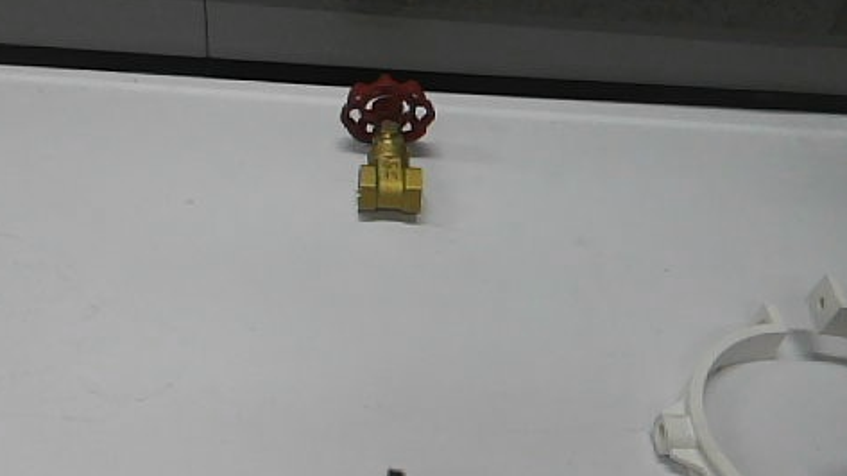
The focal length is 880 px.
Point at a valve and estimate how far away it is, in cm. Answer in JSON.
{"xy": [387, 111], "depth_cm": 49.1}
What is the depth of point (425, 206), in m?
0.486
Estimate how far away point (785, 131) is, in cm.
55.7
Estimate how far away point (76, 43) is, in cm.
53.8
